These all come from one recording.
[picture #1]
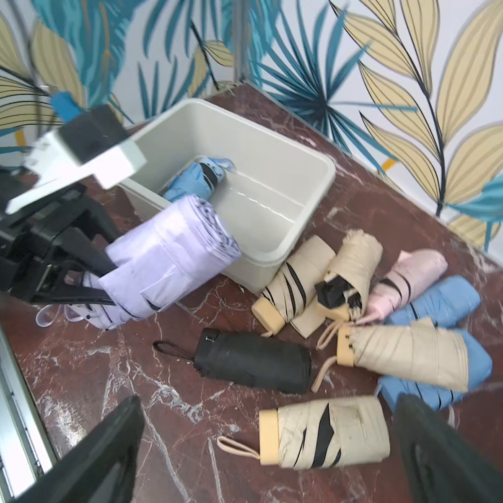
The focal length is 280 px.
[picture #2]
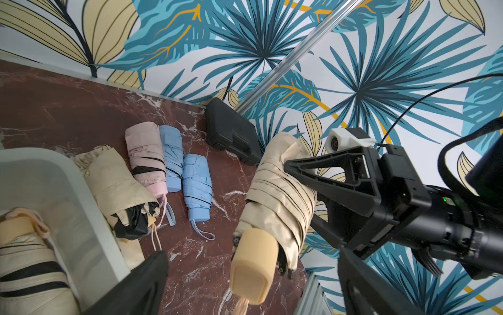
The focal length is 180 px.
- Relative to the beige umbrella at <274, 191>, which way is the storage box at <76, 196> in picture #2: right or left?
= left
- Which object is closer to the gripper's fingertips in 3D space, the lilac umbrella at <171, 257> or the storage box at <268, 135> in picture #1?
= lilac umbrella
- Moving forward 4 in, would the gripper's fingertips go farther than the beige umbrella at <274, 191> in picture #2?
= Yes
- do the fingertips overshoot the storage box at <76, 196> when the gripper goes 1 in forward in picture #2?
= No
